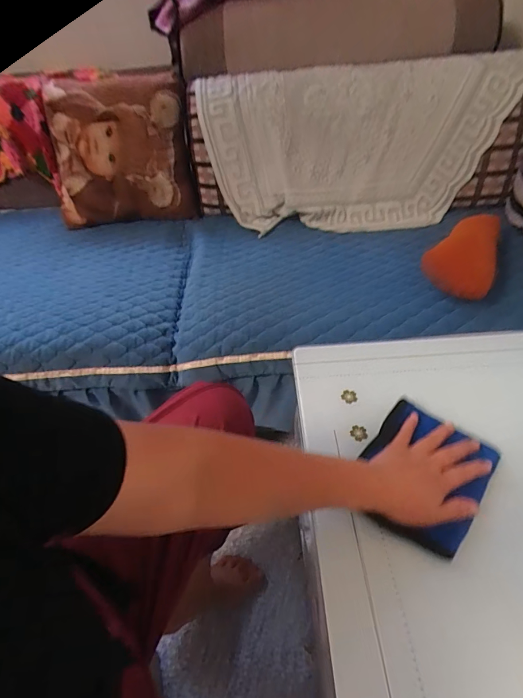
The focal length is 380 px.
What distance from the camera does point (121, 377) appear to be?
786 millimetres

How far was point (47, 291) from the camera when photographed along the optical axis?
89.4 cm

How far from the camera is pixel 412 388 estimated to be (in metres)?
0.621

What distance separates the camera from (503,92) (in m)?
0.922

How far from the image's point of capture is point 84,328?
2.649ft

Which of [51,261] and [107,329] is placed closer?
[107,329]

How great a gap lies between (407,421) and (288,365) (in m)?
0.285

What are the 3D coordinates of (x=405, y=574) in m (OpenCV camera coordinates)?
(0.166, 0.259, 0.439)

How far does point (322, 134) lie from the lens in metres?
0.993

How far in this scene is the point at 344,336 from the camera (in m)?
0.763

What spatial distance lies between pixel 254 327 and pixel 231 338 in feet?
0.174

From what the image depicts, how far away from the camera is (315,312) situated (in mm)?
815

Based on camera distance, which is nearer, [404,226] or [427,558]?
[427,558]

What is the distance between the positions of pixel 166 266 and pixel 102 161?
1.200 ft

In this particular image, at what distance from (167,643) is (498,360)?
81.9 centimetres

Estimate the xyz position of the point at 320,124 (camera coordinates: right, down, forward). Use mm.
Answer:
(152, -577, 982)

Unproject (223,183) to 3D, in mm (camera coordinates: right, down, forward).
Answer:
(-113, -496, 1146)

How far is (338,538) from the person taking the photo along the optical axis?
1.541 feet

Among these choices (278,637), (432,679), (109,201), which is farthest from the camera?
(109,201)

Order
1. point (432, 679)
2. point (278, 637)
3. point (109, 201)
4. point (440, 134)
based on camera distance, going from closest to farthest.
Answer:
1. point (432, 679)
2. point (278, 637)
3. point (440, 134)
4. point (109, 201)

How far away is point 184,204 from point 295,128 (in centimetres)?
38.0

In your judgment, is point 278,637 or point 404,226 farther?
point 404,226

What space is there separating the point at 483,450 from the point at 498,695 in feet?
0.855
